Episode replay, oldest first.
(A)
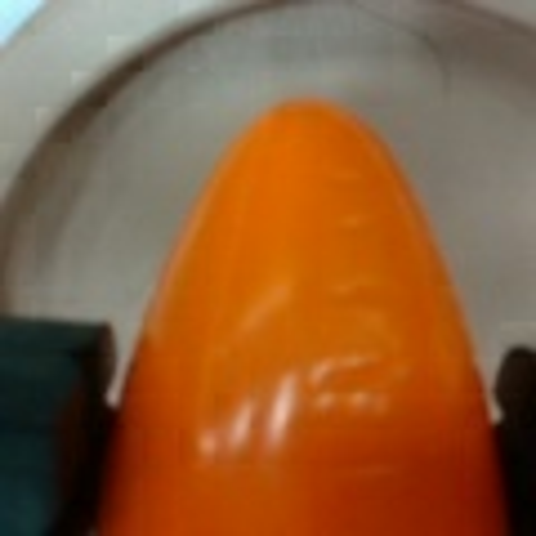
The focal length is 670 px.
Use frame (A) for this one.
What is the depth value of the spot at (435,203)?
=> The spot at (435,203) sits about 10.2 cm away.
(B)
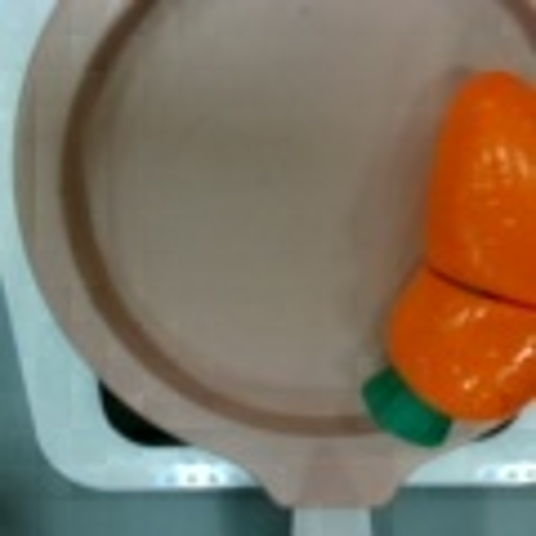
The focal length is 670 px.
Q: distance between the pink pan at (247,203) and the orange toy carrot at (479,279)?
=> I get 5.6 cm.
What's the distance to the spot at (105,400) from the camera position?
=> Its depth is about 19.5 cm.
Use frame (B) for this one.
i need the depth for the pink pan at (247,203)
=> The depth is 15.4 cm.
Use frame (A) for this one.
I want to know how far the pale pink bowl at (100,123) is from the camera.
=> Approximately 10.0 cm.
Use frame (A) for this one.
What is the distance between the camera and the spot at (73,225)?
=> The spot at (73,225) sits about 10.6 cm away.
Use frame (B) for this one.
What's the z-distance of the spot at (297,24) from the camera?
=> The depth is 14.0 cm.
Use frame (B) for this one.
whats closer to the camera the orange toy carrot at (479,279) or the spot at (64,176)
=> The orange toy carrot at (479,279) is closer to the camera.
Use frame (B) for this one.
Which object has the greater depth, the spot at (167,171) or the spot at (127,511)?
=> Farther: the spot at (127,511)
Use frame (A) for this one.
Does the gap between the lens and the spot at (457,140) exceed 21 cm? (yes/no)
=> no
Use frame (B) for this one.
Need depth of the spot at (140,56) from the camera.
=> Roughly 14.4 cm from the viewpoint.
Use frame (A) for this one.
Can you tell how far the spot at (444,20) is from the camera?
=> Close to 9.2 cm.
